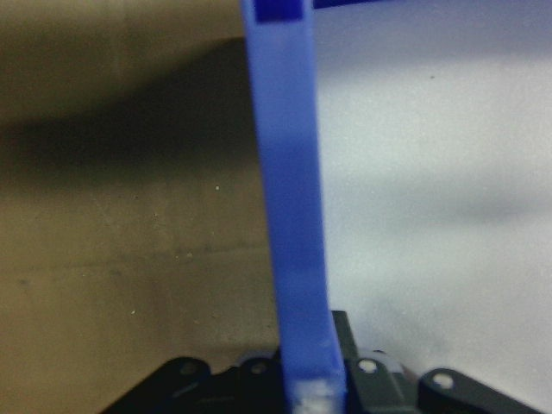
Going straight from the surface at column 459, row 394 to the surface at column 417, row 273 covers 152 mm.
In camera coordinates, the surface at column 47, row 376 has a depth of 268 mm.
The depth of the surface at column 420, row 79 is 212 mm.
